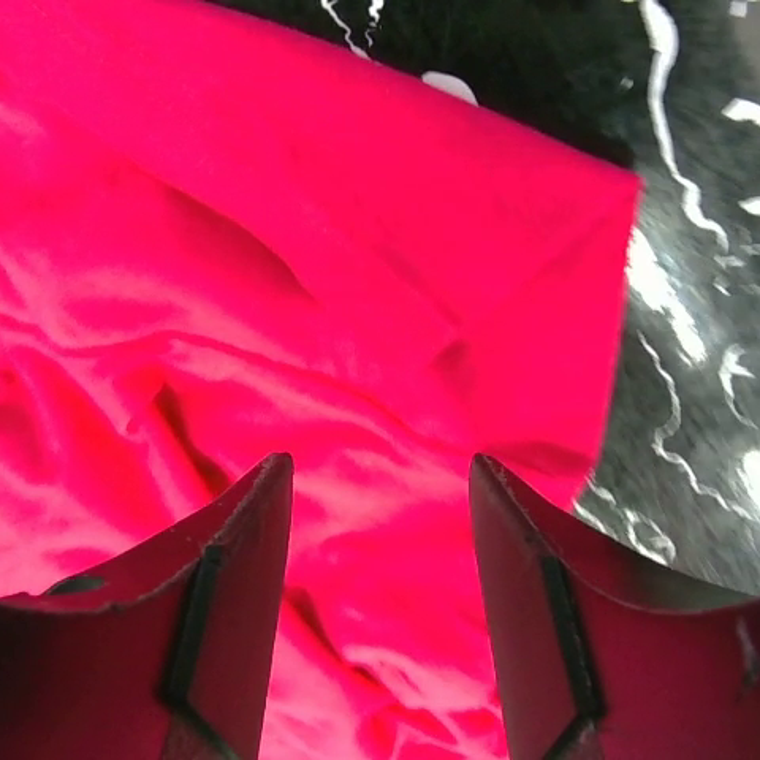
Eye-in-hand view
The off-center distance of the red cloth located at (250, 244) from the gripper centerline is 3.5cm left.
